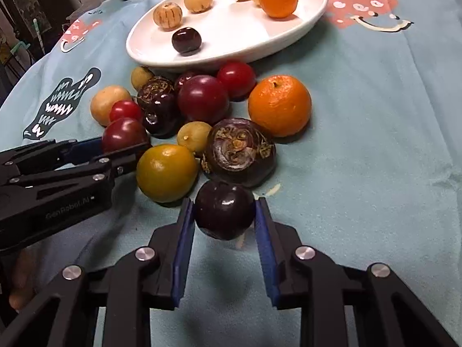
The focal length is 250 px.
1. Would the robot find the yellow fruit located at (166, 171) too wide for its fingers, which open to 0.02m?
yes
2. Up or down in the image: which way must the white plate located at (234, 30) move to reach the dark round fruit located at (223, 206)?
down
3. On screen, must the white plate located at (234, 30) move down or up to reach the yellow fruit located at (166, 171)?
down
